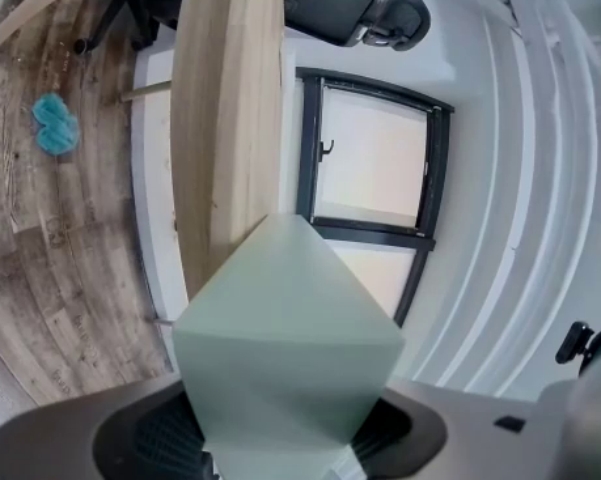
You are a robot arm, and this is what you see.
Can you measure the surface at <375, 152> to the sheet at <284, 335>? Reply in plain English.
From the surface at <375, 152> to the sheet at <284, 335> it is 126.9 cm.
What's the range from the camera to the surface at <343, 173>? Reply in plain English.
Measured from the camera, the surface at <343, 173> is 112.9 cm away.
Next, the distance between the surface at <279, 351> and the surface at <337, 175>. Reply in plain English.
In the real scene, the surface at <279, 351> and the surface at <337, 175> are separated by 117.6 cm, point to point.
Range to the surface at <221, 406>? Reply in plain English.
Measured from the camera, the surface at <221, 406> is 4.6 cm away.
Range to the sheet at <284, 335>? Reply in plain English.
The depth of the sheet at <284, 335> is 4.3 cm.
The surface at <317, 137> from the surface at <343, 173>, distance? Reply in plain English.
The real-world distance between the surface at <317, 137> and the surface at <343, 173> is approximately 24.0 cm.
